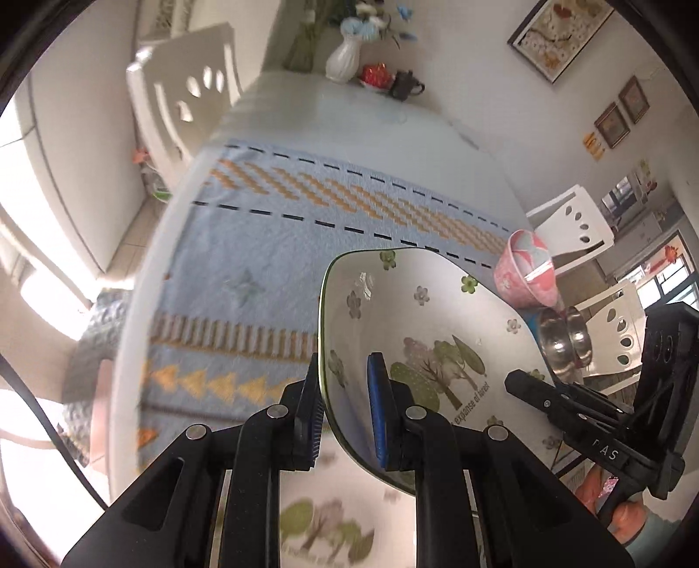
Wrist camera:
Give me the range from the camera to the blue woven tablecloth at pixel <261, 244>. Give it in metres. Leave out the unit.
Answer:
0.279
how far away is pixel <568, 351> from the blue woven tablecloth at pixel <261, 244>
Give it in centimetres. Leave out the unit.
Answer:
47.2
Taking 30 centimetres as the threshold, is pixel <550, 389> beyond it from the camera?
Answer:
no
